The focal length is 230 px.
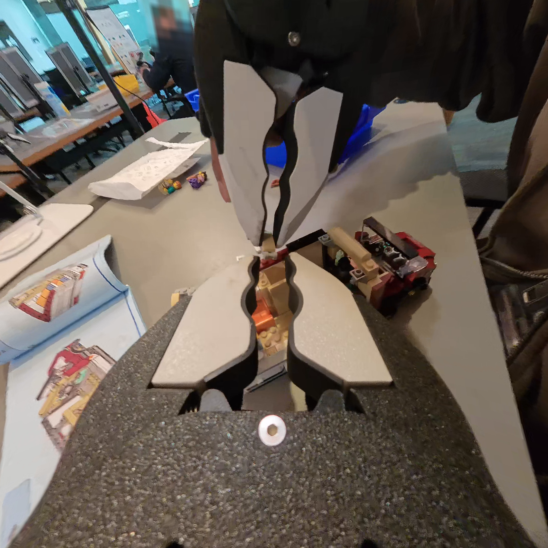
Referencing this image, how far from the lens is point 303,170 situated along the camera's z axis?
0.133 m

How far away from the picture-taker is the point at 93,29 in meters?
3.555

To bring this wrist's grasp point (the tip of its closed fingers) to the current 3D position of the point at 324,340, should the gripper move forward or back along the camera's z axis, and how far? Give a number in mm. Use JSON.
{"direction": "back", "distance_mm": 69}

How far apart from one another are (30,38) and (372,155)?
7.702 m

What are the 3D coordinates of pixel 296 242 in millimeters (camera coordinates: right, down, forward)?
(18, -24, 177)

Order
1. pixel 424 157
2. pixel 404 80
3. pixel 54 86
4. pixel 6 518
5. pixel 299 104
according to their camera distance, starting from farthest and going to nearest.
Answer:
pixel 54 86, pixel 424 157, pixel 404 80, pixel 6 518, pixel 299 104

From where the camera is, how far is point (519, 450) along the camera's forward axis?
0.422ft

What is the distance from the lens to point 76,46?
4869mm

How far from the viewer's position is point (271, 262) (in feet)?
0.529

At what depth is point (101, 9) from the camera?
199.5 centimetres

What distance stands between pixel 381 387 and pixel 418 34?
0.286 m

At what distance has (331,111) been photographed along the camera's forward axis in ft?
0.418

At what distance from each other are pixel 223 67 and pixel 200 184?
31.9 cm

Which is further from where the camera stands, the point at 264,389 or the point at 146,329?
the point at 146,329

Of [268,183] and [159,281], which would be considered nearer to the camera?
[159,281]

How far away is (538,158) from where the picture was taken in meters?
0.141

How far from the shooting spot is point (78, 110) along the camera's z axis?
6.167 ft

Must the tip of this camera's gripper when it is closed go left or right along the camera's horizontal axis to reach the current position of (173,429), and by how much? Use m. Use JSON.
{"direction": "left", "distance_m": 0.021}

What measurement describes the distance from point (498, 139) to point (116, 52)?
326.9 cm

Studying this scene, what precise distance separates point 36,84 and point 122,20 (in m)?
3.801

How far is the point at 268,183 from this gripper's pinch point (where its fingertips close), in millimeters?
265

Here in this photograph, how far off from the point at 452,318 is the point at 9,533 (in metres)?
0.339

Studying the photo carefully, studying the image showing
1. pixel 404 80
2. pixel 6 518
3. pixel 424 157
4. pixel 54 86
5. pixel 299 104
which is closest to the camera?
pixel 299 104

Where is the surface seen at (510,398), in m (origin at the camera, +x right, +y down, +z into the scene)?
(0.147, 0.077, 0.143)

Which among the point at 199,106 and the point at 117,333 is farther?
the point at 117,333

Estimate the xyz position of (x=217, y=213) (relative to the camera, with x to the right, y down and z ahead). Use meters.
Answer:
(-0.085, -0.090, 0.343)

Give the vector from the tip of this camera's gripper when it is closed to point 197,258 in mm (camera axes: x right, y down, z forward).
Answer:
(-95, -10, 144)
